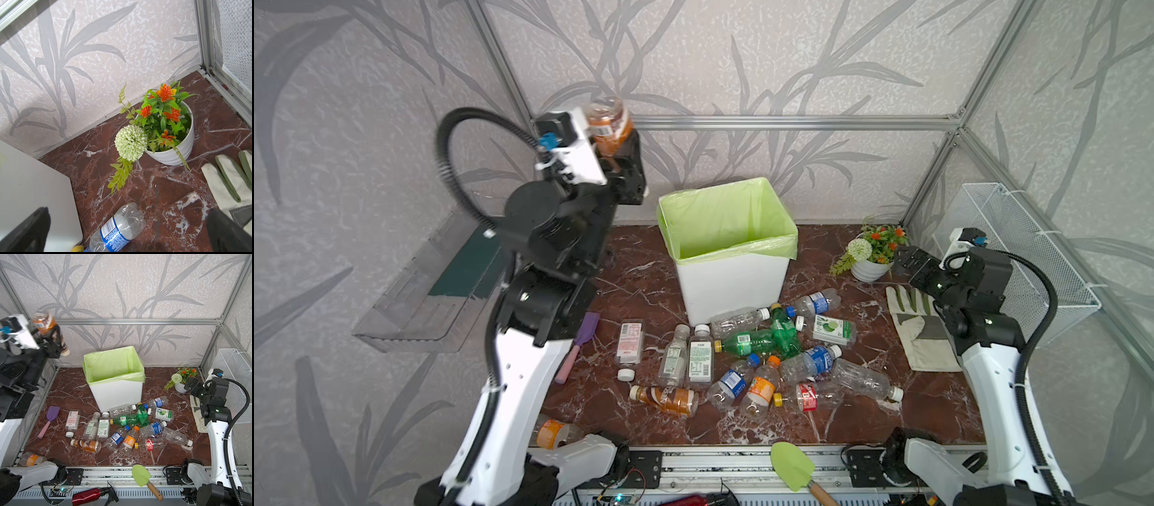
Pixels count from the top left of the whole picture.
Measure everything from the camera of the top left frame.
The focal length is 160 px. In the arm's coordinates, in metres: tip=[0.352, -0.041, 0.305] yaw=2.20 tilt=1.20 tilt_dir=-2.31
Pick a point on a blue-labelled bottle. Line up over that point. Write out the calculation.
Blue-labelled bottle: pixel (115, 231)
Where the gripper would land: (195, 246)
Error right in the image ~ -0.142 m
Error up in the image ~ 0.027 m
Image right, in the arm's axes = (cos(yaw), sin(yaw)) = (cos(2.20), sin(2.20)) = (-0.589, 0.808)
Image up, in the arm's axes = (-sin(yaw), cos(yaw)) = (-0.808, -0.589)
Move = error right * image right + error up * image up = -0.142 * (-0.589, 0.808) + 0.027 * (-0.808, -0.589) = (0.062, -0.131) m
New position = tip + move = (0.352, -0.041) + (0.062, -0.131) = (0.414, -0.172) m
Distance to move = sqrt(0.062**2 + (-0.131)**2) = 0.145 m
Already lined up (within 0.02 m)? 0.145 >= 0.02, so no
